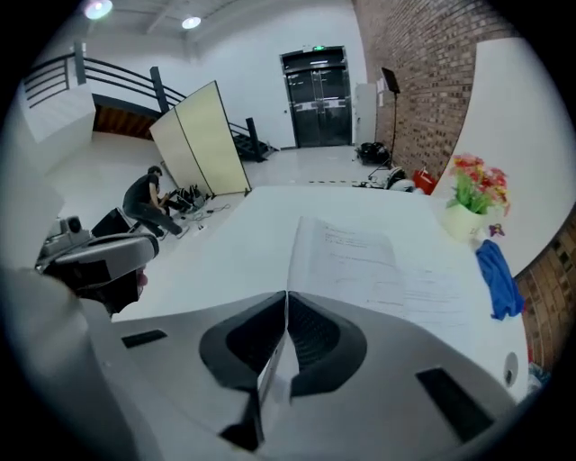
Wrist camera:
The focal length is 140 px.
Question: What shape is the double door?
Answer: The double door is rectangular.

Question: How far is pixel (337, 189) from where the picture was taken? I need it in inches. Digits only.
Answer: 16.2

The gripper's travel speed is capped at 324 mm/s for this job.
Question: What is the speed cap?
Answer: 324 mm/s

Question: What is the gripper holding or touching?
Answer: The gripper has the edge of a sheet of paper between its black fingers.

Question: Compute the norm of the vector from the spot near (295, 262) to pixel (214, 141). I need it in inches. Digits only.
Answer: 91.7

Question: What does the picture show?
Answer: A gripper reaches over a white table with papers, a pot of flowers and a blue cloth, in a large room with a brick wall and a person crouching at the left.

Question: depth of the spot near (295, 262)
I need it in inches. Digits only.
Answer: 10.0

